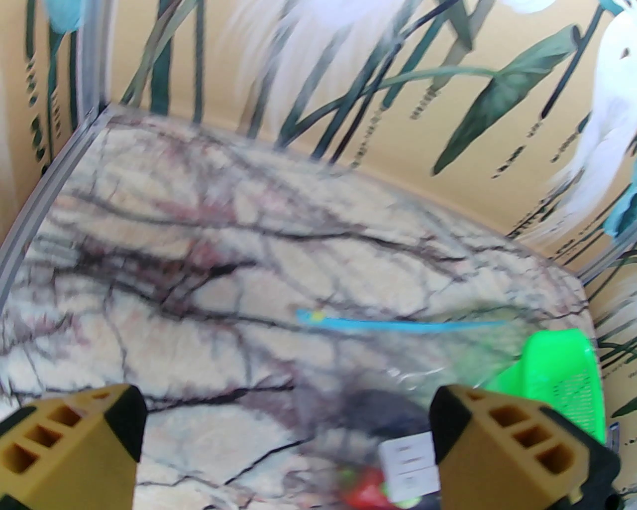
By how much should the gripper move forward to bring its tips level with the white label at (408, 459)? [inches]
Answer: The white label at (408, 459) is 1.3 in ahead.
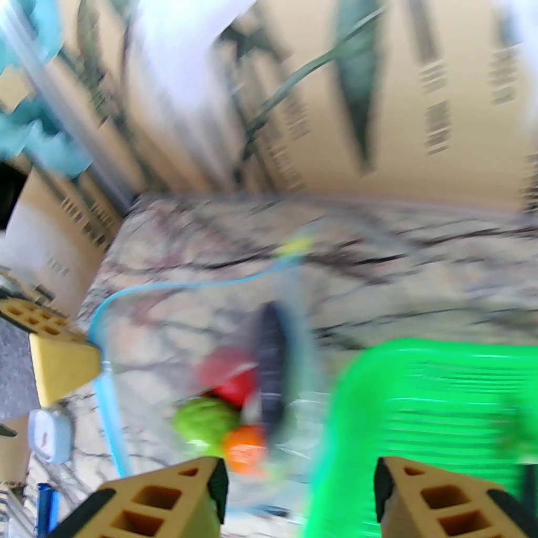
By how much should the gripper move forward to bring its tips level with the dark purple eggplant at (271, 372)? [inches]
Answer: The dark purple eggplant at (271, 372) is 6.1 in ahead.
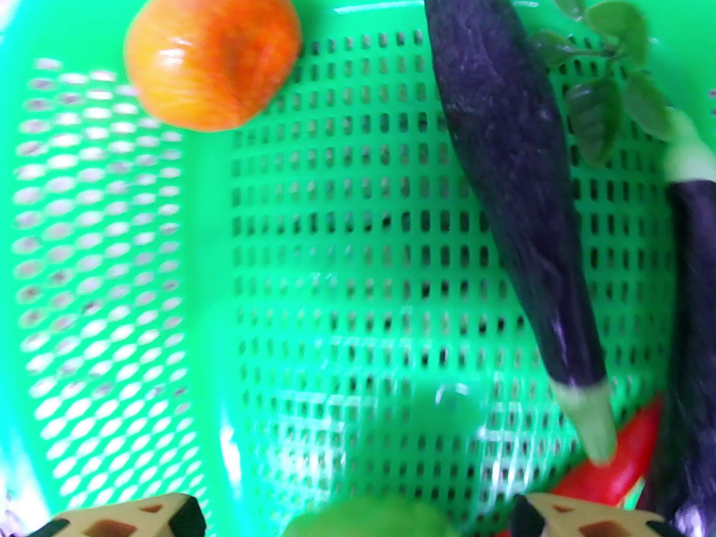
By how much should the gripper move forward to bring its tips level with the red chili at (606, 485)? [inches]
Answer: The red chili at (606, 485) is 0.4 in ahead.
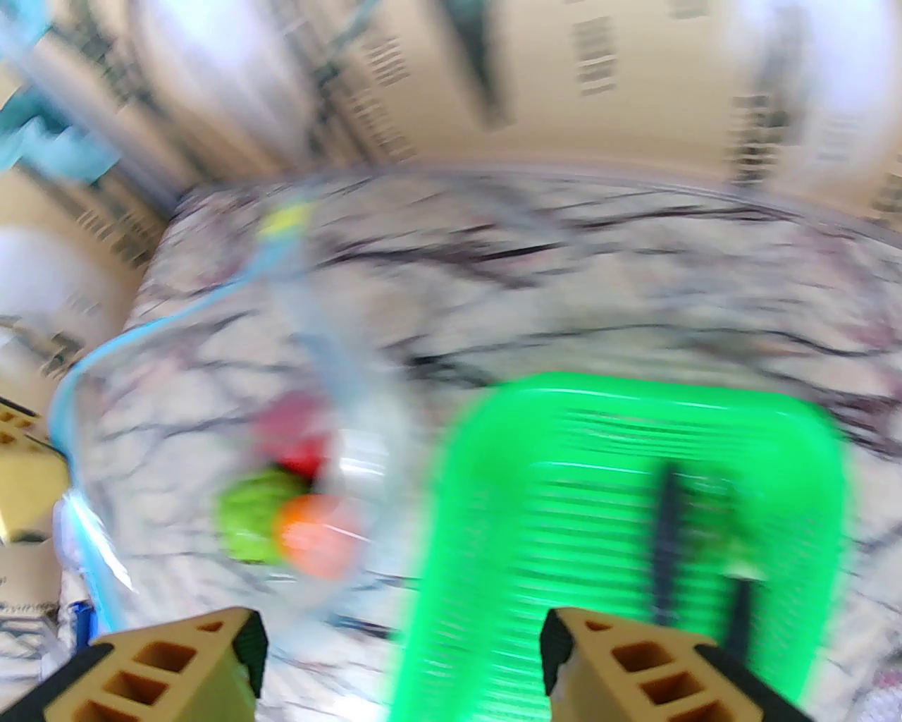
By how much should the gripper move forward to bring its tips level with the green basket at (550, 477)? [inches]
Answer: The green basket at (550, 477) is 7.8 in ahead.
